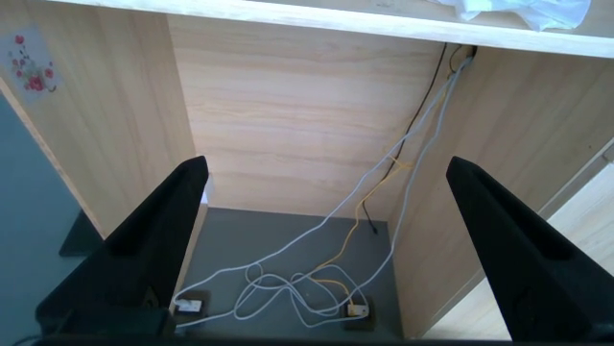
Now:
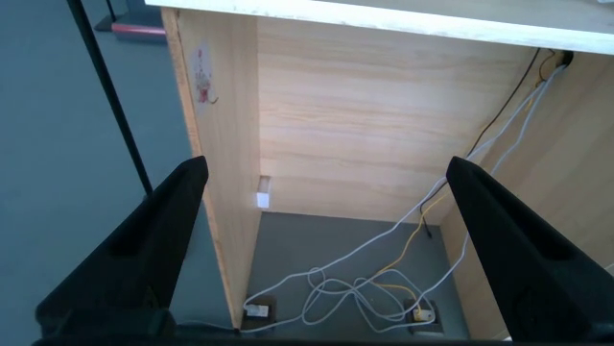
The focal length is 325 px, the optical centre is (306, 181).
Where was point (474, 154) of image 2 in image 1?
[405, 148]
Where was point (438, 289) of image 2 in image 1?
[374, 284]
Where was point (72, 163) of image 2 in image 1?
[25, 160]
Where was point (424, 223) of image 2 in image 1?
[368, 218]
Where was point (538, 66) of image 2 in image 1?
[449, 58]
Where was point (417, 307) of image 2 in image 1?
[349, 301]
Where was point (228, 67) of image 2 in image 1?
[98, 58]
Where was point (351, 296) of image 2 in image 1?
[286, 291]
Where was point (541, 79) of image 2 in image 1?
[451, 70]
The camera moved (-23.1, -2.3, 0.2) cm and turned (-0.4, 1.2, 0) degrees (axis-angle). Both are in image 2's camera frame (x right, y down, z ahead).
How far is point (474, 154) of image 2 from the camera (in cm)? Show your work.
In image 1: (405, 148)
Lens distortion: small
With the camera's turn undone = (405, 148) rotated by (0.4, -1.2, 0) degrees = (398, 146)
Parallax in x = 398 - 474 = -76 px
Pixels from centre = 398 - 306 = 92 px
Depth = (focal length × move right - pixels from centre × move ahead) / parallax = (325 × (-23.1) - 92 × 0.2) / (-76) = (-7507.5 - 18.4) / (-76) = -7525.9 / (-76) = 99.0 cm
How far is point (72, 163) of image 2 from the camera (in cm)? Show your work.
In image 1: (25, 160)
Lens distortion: small
With the camera's turn undone = (25, 160) rotated by (0.4, -1.2, 0) degrees = (13, 157)
Parallax in x = 13 - 72 = -59 px
Pixels from centre = 13 - 306 = -293 px
Depth = (focal length × move right - pixels from centre × move ahead) / parallax = (325 × (-23.1) - (-293) × 0.2) / (-59) = (-7507.5 - (-58.6)) / (-59) = -7448.9 / (-59) = 126.3 cm
